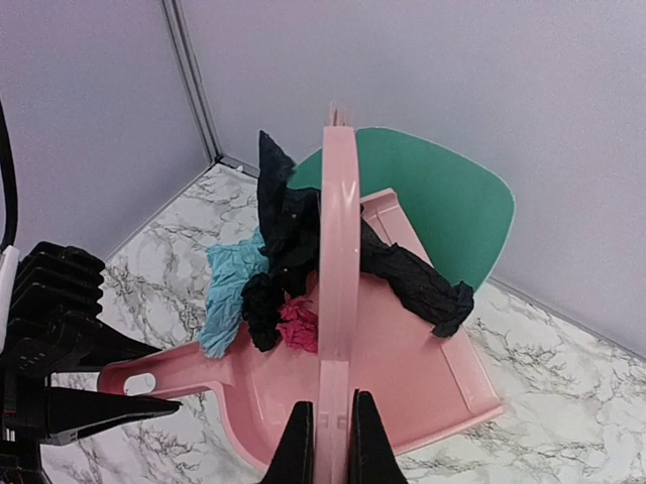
**Between the spot at (281, 164) and the pink brush at (338, 253), what's closest to the camera?**
pink brush at (338, 253)

**Between the spot at (289, 242) and the spot at (20, 289), what's closest to the camera?**
spot at (20, 289)

**Between the spot at (506, 217) and the spot at (273, 446), what's closest to the camera?**
spot at (273, 446)

**Between the spot at (536, 26) and the spot at (70, 29), what's closest to the camera?**
spot at (536, 26)

**Tell me the distance between the pink brush at (338, 253) and the spot at (536, 26). (Unit: cm) Digits only.**
36.8

